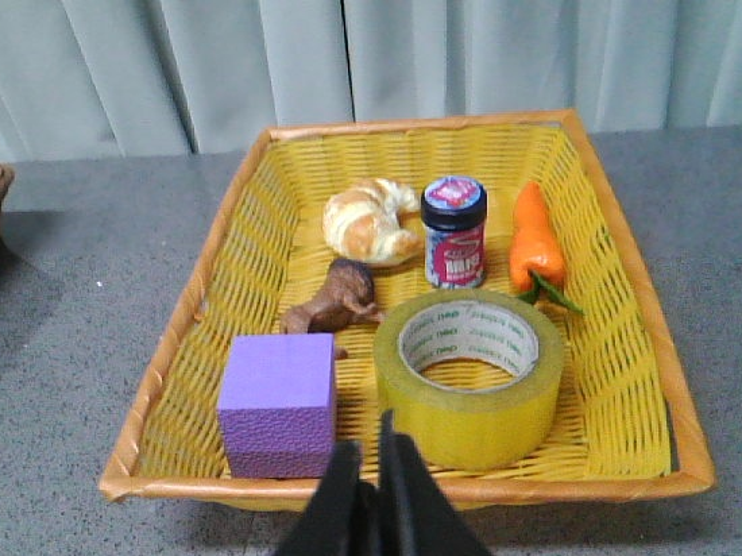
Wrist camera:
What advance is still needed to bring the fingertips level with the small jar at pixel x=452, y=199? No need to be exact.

approx. 0.37 meters

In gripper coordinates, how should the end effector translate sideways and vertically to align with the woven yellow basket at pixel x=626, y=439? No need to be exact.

right: 0.14 meters, down: 0.12 meters

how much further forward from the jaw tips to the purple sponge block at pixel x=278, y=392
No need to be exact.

approx. 0.21 meters

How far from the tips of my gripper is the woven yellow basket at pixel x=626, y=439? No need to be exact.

approx. 0.28 meters

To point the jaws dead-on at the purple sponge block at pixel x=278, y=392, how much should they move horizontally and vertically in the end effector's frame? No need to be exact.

left: 0.05 meters, down: 0.09 meters

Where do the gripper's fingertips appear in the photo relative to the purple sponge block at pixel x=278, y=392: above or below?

below

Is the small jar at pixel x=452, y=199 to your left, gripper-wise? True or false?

false

